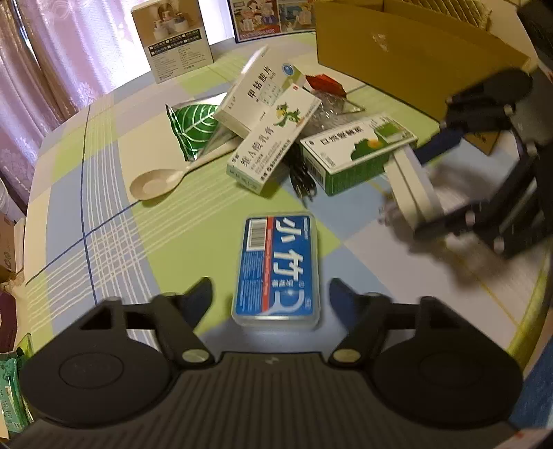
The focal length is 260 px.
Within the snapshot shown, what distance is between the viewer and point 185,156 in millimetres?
268

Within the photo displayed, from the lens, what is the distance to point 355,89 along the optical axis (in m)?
0.341

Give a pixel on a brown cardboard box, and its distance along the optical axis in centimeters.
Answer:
[408,52], 24.6 centimeters

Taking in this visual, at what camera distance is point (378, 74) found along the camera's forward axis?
1.034 ft

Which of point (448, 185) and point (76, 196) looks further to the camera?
point (76, 196)

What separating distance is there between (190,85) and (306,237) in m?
0.387

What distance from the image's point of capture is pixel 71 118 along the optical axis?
0.452m

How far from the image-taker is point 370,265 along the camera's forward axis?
189 mm

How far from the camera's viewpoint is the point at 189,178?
272mm

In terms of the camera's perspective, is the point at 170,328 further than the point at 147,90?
No

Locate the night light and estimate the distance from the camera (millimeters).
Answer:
[413,186], 147 millimeters

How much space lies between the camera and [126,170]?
11.58 inches

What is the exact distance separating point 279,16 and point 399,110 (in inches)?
16.60

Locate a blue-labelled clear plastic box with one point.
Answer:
(277,269)

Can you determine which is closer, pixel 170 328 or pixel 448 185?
pixel 170 328

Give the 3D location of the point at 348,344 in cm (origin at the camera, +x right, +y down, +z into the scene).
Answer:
(2.2, 3.5, 6.5)

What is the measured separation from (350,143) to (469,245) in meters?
0.147

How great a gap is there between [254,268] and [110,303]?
0.319 feet

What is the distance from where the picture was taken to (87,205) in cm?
26.9

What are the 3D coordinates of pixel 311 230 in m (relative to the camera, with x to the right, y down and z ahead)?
(0.027, 0.007, 0.177)
